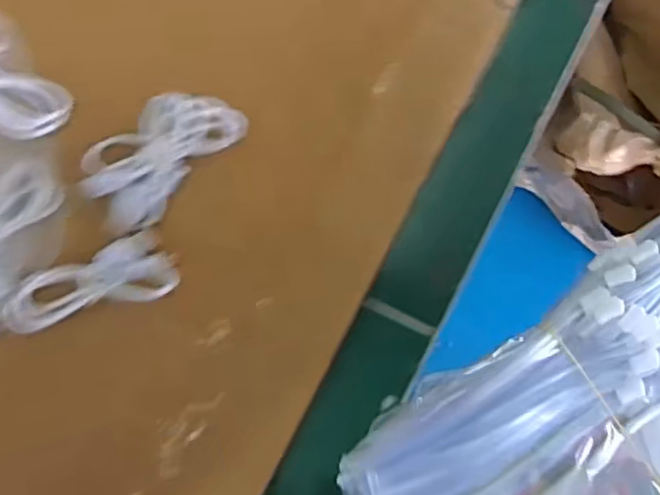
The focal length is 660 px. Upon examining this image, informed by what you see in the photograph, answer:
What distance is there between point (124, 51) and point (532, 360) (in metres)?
0.276

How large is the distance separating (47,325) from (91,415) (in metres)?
0.050

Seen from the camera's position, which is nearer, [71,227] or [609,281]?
[609,281]

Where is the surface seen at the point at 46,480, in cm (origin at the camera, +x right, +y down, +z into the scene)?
(-13.2, 11.3, 35.7)

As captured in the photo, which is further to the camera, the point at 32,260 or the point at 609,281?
the point at 32,260

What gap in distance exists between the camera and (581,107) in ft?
2.921

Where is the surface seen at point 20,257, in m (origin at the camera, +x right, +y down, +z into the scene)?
(-0.144, 0.005, 0.357)

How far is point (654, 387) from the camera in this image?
25.3 centimetres

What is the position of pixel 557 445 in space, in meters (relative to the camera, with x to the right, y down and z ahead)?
(0.091, 0.078, 0.249)

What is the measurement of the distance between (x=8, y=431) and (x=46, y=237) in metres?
0.094

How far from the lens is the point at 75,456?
357 millimetres

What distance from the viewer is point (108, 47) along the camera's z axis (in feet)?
1.257

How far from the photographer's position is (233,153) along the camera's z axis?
0.359 metres

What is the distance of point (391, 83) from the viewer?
0.353 metres

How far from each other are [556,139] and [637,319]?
749mm

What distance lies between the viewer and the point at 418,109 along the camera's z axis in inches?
13.64

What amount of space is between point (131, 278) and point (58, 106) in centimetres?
9.3

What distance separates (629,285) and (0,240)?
292 millimetres

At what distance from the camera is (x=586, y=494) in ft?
0.827

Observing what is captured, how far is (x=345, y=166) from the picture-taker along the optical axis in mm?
353
